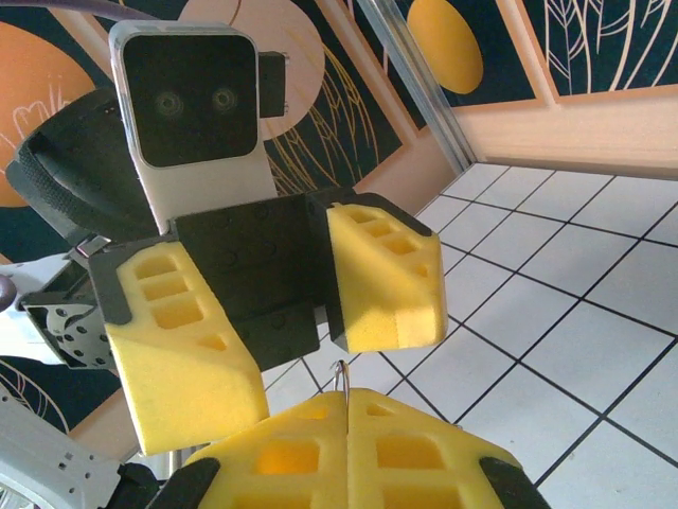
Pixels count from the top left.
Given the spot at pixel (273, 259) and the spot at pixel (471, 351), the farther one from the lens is the spot at pixel (471, 351).
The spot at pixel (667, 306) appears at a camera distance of thirty-nine centimetres.
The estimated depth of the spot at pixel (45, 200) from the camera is twenty-one centimetres.
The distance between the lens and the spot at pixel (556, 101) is sixty centimetres.
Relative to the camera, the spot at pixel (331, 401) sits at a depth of eight centimetres.
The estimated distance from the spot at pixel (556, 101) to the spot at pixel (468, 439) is sixty-six centimetres.
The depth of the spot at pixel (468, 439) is seven centimetres.
